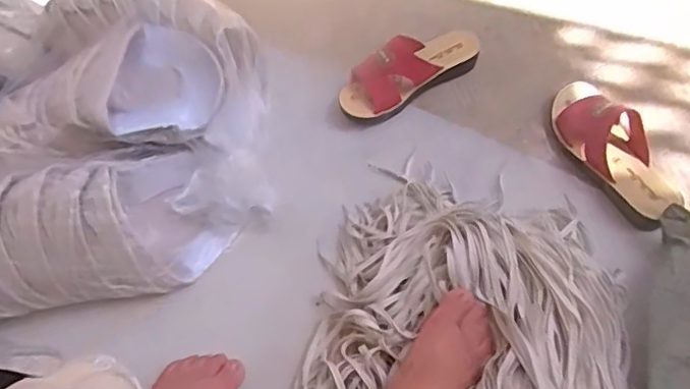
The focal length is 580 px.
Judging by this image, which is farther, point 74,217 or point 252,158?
point 252,158

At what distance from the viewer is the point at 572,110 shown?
31.41 inches

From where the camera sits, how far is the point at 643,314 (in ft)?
2.17

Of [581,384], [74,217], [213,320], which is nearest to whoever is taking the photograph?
[581,384]

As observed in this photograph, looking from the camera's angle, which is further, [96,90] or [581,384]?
[96,90]

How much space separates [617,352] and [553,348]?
0.10 m

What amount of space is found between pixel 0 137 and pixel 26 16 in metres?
0.23

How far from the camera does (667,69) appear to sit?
866 millimetres

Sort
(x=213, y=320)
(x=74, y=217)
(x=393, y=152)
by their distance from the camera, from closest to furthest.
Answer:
(x=74, y=217), (x=213, y=320), (x=393, y=152)

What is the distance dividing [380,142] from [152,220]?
327 mm

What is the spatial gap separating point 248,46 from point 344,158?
0.662 feet

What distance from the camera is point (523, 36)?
89.0 cm

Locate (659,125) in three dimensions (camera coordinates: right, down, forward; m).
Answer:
(0.443, -0.097, 0.818)

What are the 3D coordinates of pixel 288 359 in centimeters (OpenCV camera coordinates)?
(-6.7, 19.6, 69.0)

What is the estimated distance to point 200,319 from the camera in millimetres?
722

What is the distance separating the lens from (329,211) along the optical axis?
793 millimetres

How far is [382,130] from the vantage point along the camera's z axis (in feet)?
2.75

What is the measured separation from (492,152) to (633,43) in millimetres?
307

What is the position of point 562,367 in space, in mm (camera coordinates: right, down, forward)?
(216, 171, 577)

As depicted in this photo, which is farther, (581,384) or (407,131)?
(407,131)

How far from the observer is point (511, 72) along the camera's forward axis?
0.86 meters

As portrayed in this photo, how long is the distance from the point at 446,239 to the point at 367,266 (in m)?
0.10

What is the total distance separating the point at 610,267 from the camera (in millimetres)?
708
